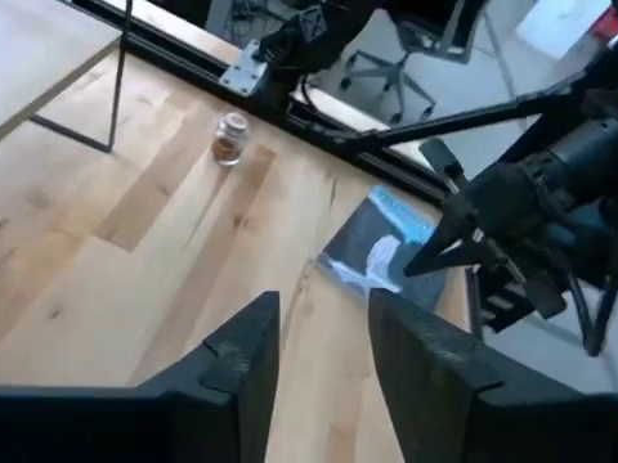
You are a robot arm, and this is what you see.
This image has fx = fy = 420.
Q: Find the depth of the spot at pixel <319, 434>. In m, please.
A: ~0.371 m
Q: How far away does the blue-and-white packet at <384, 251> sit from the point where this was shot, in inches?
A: ~22.0 in
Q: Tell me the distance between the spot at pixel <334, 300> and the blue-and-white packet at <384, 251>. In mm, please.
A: ~119 mm
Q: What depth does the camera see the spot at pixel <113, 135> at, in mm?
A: ~462 mm
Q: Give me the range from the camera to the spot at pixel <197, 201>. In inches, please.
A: ~19.0 in
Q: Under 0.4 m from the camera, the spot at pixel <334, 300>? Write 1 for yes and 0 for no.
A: 0
